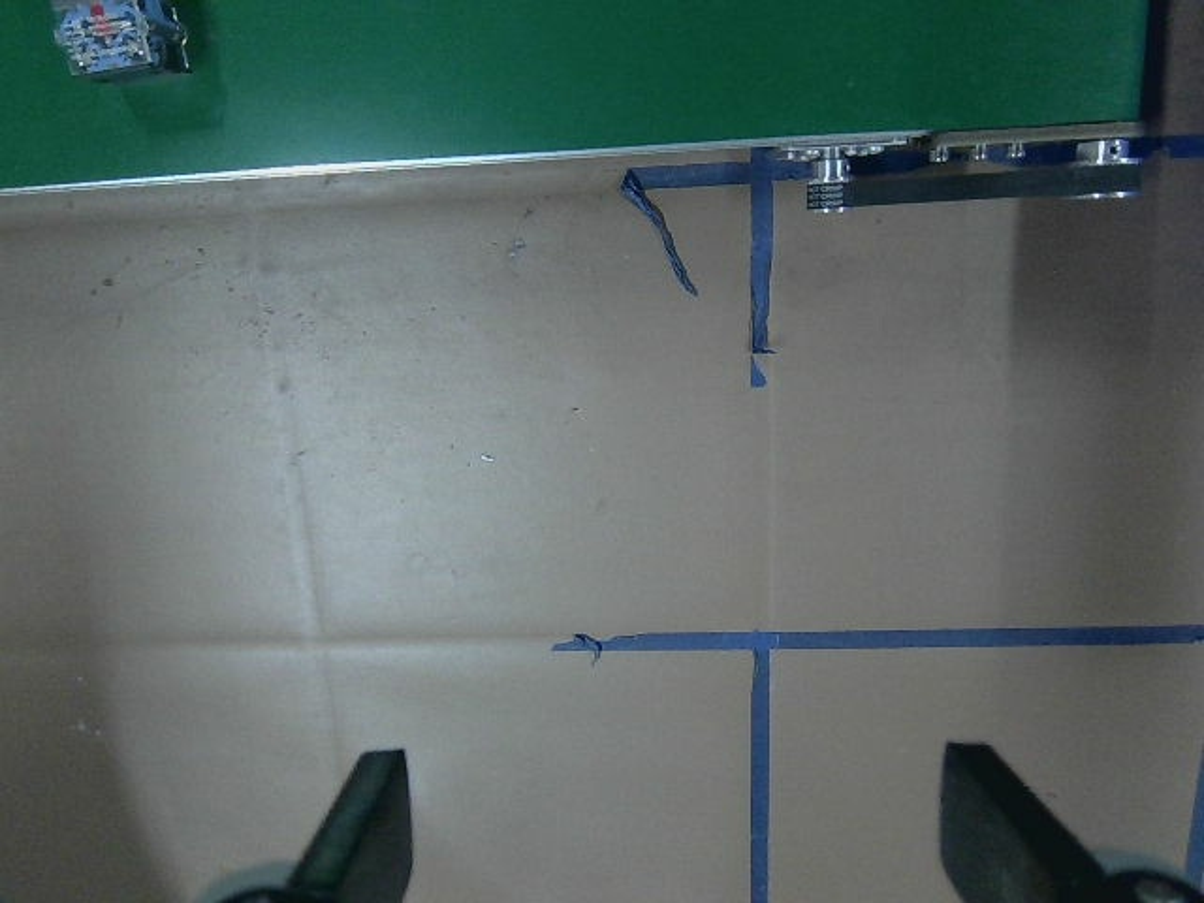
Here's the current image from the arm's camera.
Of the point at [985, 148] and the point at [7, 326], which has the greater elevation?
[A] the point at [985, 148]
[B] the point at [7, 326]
[A]
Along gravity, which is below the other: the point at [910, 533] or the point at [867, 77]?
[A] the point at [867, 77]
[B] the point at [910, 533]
[B]
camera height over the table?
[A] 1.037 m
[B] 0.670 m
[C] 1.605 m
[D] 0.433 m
[D]
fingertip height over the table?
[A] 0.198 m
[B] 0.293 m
[B]
